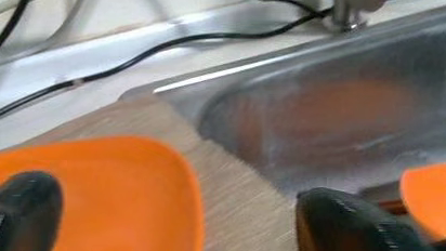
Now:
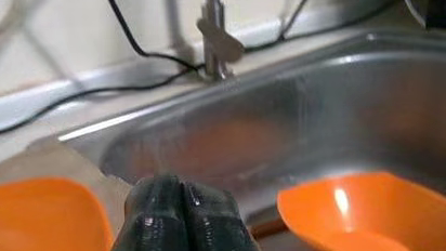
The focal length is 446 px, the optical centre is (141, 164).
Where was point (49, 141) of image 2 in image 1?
[144, 91]
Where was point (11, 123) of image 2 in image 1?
[107, 68]
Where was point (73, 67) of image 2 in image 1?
[177, 9]
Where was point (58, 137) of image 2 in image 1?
[154, 89]
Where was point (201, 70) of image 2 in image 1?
[327, 18]
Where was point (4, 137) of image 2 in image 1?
[99, 83]
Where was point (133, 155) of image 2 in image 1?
[235, 114]
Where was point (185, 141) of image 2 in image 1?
[298, 101]
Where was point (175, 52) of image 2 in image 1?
out of view
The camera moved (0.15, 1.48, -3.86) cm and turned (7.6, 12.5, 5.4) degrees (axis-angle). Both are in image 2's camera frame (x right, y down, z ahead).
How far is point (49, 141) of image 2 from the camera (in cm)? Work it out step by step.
Match in image 1: (144, 91)
Lens distortion: small
With the camera's turn undone = (144, 91) rotated by (-7.6, -12.5, -5.4) degrees = (42, 155)
Parallax in y = 155 - 141 = 14 px
Pixels from centre = 155 - 164 = -9 px
Depth = (focal length * move down - pixels from centre * move ahead) / parallax = (446 * 1.48 - (-9) * (-3.86)) / 14 = (660.08 - 34.74) / 14 = 625.34 / 14 = 44.7 cm
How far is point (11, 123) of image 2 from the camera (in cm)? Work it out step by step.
Match in image 1: (107, 68)
Lens distortion: small
With the camera's turn undone = (107, 68) rotated by (-7.6, -12.5, -5.4) degrees = (1, 134)
Parallax in y = 134 - 123 = 11 px
Pixels from centre = 134 - 164 = -30 px
Depth = (focal length * move down - pixels from centre * move ahead) / parallax = (446 * 1.48 - (-30) * (-3.86)) / 11 = (660.08 - 115.8) / 11 = 544.28 / 11 = 49.5 cm
